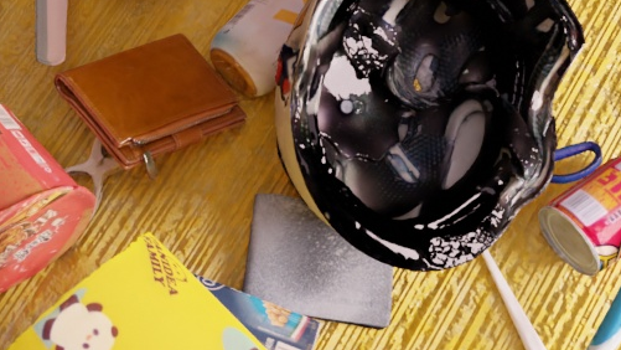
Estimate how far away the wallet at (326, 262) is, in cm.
92.7
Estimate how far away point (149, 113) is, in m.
0.920
